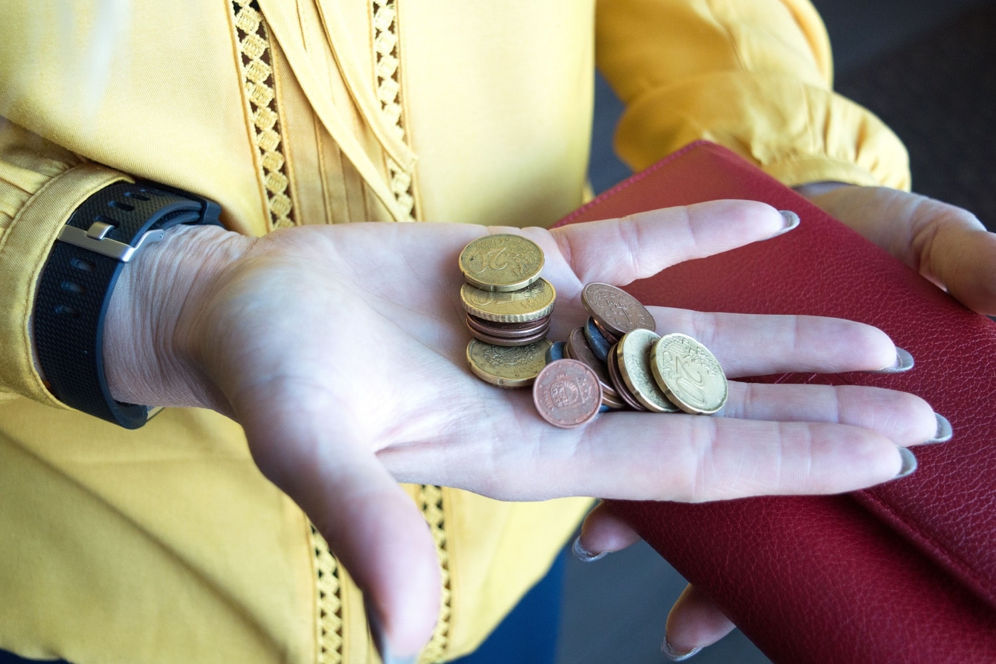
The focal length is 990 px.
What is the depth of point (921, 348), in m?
0.255
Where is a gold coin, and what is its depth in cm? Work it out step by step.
Pixel: (510, 303)
Edges: (463, 304), (556, 299)
Size in the image = sqrt((556 - 463)**2 + (304 - 299)**2) = 93 px
Actual size ~ 2.4 cm
Depth = focal length * actual size / size in the image = 990 * 2.4 / 93 = 25.5 cm
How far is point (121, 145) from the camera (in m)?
0.227
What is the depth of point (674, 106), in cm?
34.0
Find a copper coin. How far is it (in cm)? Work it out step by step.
Pixel: (505, 331)
Edges: (467, 327), (548, 327)
Size in the image = 548 - 467 = 81 px
Actual size ~ 2.0 cm
Depth = focal length * actual size / size in the image = 990 * 2.0 / 81 = 24.4 cm
